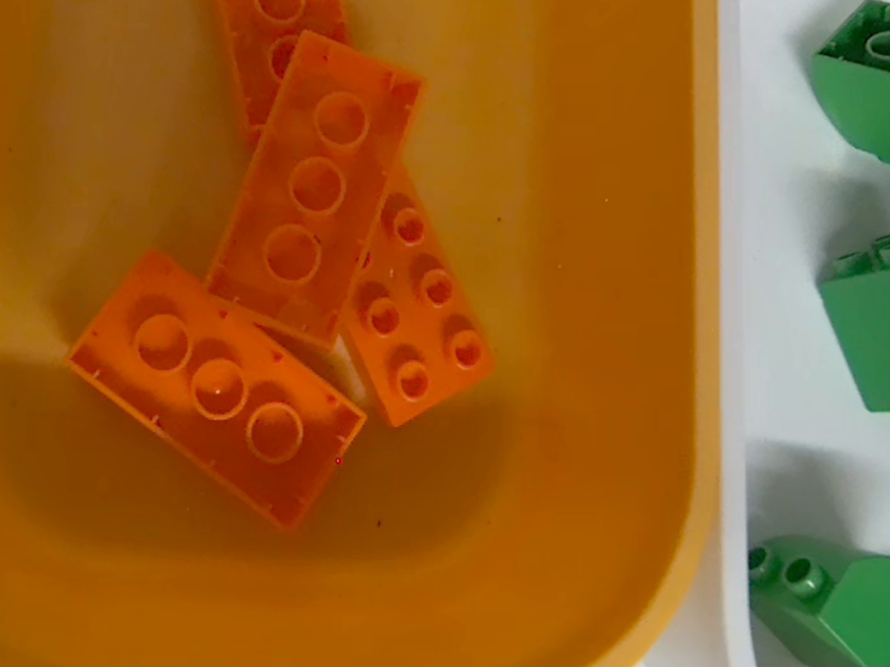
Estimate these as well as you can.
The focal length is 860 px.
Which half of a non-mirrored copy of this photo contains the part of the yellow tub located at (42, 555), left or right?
left
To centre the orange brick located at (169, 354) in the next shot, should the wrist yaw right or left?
left
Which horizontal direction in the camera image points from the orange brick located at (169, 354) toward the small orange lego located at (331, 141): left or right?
right
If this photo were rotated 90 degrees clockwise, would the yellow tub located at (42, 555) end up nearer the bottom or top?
top
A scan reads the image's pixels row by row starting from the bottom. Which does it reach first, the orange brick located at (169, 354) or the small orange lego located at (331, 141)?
the orange brick
